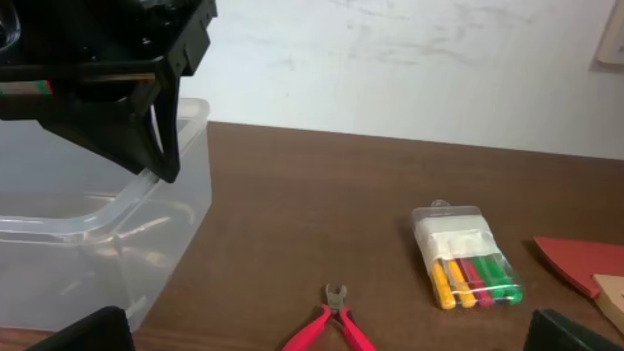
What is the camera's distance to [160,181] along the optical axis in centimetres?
26.7

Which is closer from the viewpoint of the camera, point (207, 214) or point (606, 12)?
point (207, 214)

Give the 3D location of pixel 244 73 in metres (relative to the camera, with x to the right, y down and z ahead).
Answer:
(-0.098, -0.149, 0.605)

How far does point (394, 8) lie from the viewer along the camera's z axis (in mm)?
550

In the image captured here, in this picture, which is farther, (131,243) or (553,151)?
(553,151)

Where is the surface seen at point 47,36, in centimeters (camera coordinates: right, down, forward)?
(-10.8, -5.7, 17.0)

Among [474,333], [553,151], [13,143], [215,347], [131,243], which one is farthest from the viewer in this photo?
[553,151]

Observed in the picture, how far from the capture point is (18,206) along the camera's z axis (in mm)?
409

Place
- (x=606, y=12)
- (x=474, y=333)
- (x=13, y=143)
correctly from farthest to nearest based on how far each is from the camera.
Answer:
(x=606, y=12), (x=13, y=143), (x=474, y=333)

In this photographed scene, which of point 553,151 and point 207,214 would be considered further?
point 553,151

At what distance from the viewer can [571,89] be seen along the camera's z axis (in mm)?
580

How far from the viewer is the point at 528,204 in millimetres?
484

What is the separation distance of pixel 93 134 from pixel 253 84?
419mm

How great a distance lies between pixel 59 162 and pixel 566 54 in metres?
0.636

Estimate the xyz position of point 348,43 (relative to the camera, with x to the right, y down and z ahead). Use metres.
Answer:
(0.052, -0.184, 0.575)

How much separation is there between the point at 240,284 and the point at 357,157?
27.9cm

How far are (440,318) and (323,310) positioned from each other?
0.305 feet

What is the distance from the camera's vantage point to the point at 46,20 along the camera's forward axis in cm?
16.6

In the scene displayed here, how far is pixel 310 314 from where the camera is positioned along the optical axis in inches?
12.47

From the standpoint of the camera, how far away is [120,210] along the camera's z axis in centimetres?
23.4

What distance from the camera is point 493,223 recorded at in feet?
1.454

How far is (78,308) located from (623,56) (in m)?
0.680

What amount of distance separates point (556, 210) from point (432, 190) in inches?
5.70
